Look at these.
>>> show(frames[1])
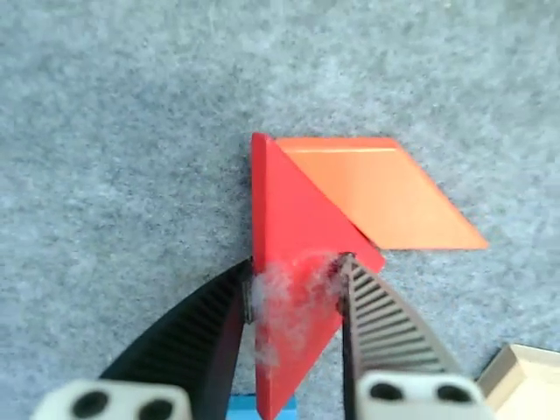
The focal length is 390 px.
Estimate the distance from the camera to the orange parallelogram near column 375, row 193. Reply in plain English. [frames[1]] The depth is 11cm.
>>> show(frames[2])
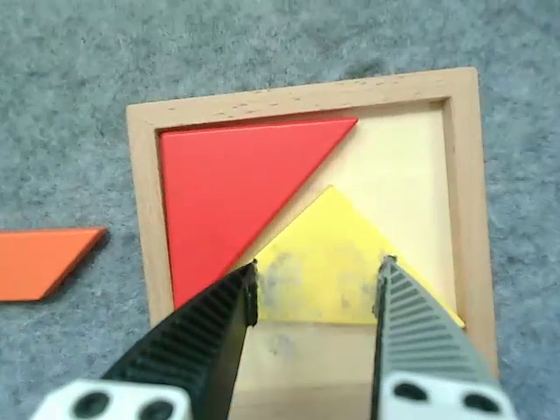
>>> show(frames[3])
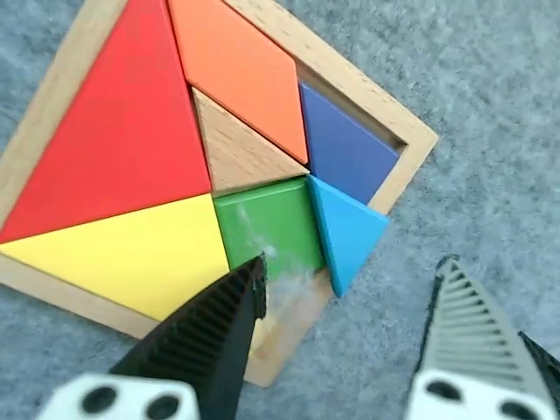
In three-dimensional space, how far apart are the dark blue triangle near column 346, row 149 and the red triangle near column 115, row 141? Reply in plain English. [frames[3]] Straight line: 8cm.
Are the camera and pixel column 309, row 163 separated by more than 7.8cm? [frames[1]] yes
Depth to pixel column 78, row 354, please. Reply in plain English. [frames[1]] I'd estimate 15cm.
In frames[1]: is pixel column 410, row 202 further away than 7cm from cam yes
